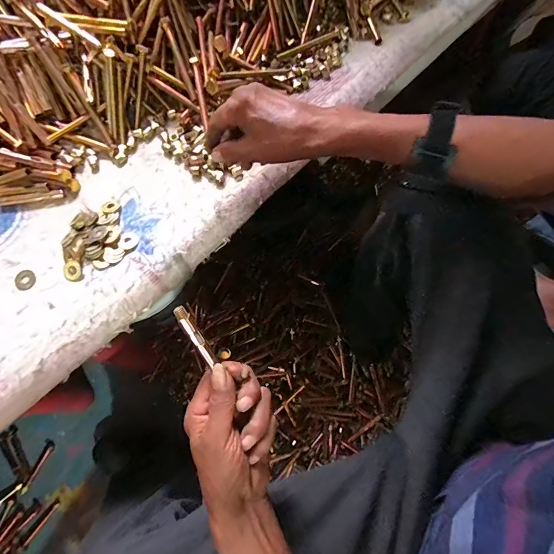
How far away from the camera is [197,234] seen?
449 millimetres

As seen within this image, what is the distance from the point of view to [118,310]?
1.410 ft

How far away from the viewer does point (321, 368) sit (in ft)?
2.63

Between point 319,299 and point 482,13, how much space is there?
0.58m

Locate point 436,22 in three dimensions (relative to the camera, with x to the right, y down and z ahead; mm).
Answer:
(236, -376, 526)

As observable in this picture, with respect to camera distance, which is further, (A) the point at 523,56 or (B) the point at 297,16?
(A) the point at 523,56

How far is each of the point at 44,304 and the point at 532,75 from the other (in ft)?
3.34

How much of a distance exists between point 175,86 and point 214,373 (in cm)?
39.3

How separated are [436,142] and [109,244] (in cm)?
38.1

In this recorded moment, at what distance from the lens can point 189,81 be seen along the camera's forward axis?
47.9cm

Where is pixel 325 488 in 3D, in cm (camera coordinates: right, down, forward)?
(5.7, 24.6, 41.4)

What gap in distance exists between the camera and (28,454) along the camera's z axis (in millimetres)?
834

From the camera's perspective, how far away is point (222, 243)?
1.513ft

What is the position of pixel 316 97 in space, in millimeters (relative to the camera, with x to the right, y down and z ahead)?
(56, -254, 503)

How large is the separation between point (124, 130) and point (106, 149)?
3.8cm

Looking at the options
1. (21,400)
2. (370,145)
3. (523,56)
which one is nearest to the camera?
(370,145)

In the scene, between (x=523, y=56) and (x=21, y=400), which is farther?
(x=523, y=56)

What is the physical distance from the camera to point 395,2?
0.53 m

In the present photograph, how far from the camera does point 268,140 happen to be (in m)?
0.34

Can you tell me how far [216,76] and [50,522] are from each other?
975 millimetres

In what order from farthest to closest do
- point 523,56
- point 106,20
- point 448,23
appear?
point 523,56
point 448,23
point 106,20

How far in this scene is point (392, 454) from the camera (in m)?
0.40
